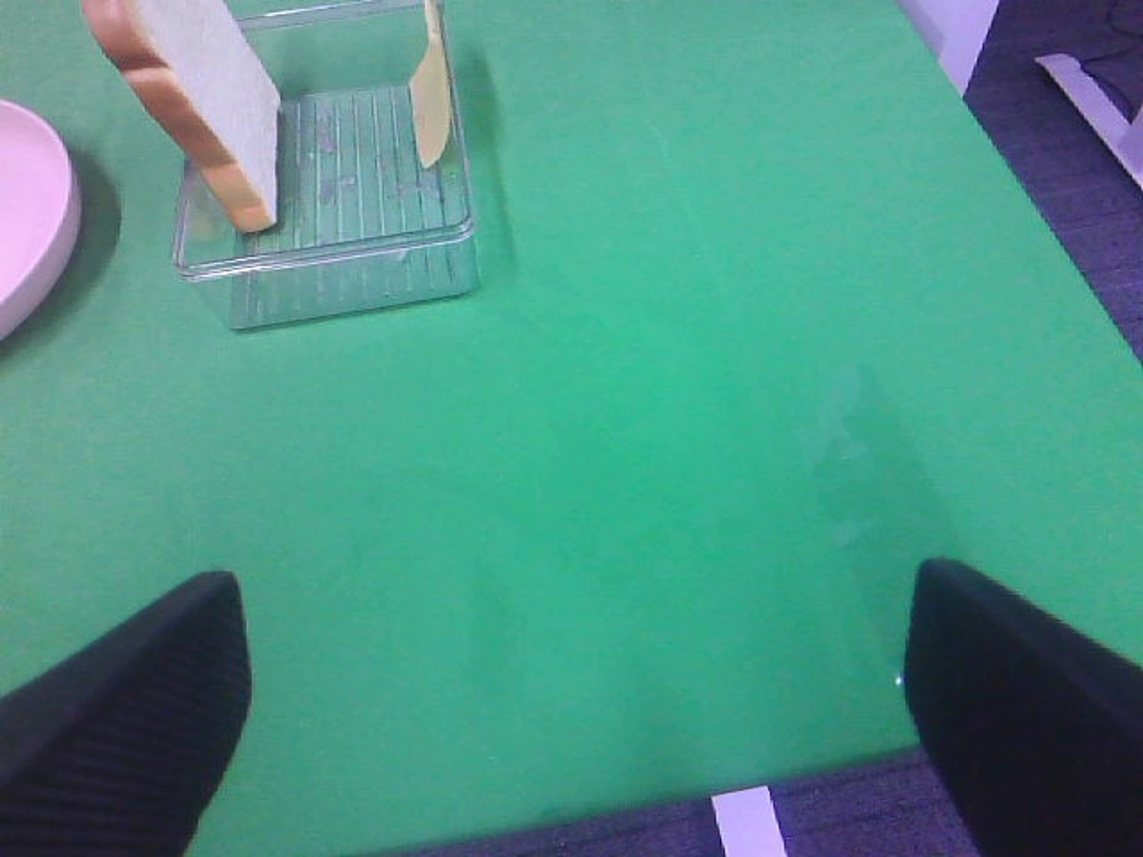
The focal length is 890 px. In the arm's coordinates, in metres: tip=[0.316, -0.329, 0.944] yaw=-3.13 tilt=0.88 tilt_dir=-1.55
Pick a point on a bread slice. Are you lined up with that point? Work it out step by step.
Bread slice: pixel (181, 52)
Spot straight below the gripper: (567, 793)
Gap right in the image ~ -0.166 m
Gap up in the image ~ 0.293 m
Image right, in the arm's axes = (cos(yaw), sin(yaw)) = (cos(-3.13), sin(-3.13)) = (-1.000, -0.012)
Image up, in the arm's axes = (-sin(yaw), cos(yaw)) = (0.012, -1.000)
Move = gap right * image right + gap up * image up = -0.166 * (-1.000, -0.012) + 0.293 * (0.012, -1.000) = (0.170, -0.291) m
Target = tip + move = (0.316, -0.329) + (0.170, -0.291) = (0.486, -0.620) m
Distance to move = sqrt(0.170**2 + (-0.291)**2) = 0.337 m
Lined up (within 0.02 m)? 0.337 >= 0.02, so no
